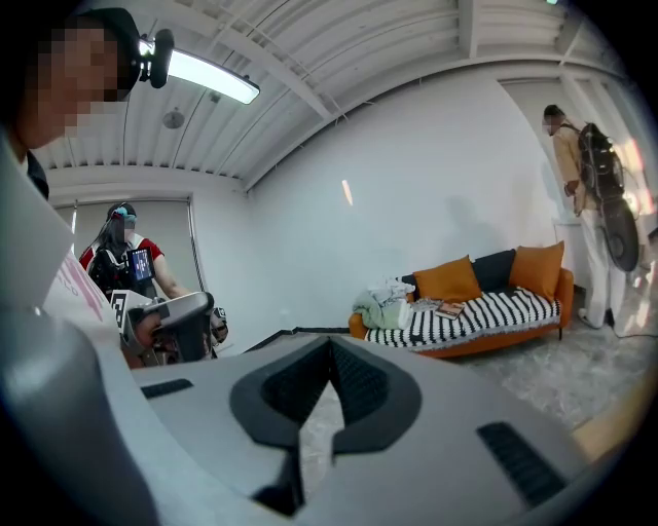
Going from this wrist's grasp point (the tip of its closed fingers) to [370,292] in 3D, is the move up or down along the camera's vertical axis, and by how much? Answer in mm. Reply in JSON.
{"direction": "down", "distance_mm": 199}

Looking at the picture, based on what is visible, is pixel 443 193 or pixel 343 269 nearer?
pixel 443 193

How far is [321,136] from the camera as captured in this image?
1.62 metres

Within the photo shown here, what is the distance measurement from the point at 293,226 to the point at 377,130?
4.948 ft

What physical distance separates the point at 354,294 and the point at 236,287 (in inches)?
63.60

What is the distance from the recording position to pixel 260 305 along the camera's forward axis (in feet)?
7.37

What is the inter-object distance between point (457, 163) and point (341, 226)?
4.236 feet

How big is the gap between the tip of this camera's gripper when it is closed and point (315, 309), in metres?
2.01

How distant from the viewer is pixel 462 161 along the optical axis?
1000mm

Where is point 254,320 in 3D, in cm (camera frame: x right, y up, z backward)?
(-115.7, -85.7, -210.0)

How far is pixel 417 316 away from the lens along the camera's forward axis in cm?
100.5

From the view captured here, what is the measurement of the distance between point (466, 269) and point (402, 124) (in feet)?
4.89

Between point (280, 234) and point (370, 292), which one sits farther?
point (280, 234)

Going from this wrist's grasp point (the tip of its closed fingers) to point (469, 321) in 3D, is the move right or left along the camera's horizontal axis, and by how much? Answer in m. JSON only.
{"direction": "right", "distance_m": 0.845}

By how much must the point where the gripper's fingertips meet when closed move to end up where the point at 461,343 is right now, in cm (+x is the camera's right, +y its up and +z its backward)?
(77.0, -42.9, -59.9)

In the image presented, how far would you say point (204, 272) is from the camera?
5.379ft

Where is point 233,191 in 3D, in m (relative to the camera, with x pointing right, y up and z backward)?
(-1.591, 1.149, -2.151)

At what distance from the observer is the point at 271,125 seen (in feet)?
4.68

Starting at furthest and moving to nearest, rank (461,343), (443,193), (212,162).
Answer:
(212,162) → (443,193) → (461,343)

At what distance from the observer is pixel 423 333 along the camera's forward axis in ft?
2.71

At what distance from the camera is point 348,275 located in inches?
67.66

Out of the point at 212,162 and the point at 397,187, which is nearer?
the point at 397,187

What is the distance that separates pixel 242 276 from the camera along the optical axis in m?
2.09

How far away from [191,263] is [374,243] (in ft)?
7.58

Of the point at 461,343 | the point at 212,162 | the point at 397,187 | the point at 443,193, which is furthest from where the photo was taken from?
the point at 212,162

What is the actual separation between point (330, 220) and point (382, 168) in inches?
30.59

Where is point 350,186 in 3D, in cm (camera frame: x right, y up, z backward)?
(19.0, 81.4, -156.3)
